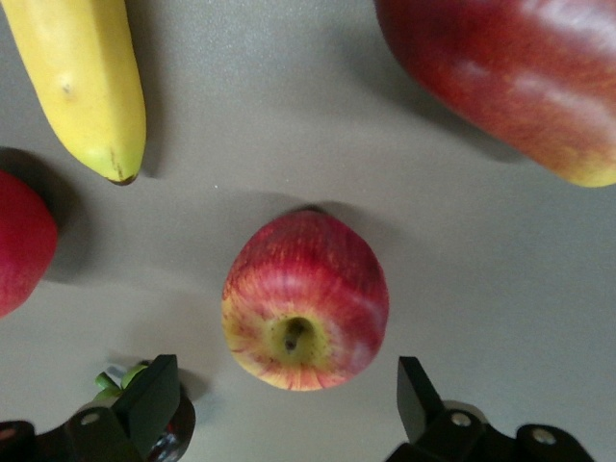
The picture puts the pinkish-red round fruit at (18, 241) at a depth of 165 mm.
From the lens, the apple at (306, 313) is about 137 mm away.
From the camera's viewpoint, the farther of pixel (544, 389) and pixel (134, 144) is pixel (544, 389).
Pixel (282, 155) has a depth from the camera of 176 mm.
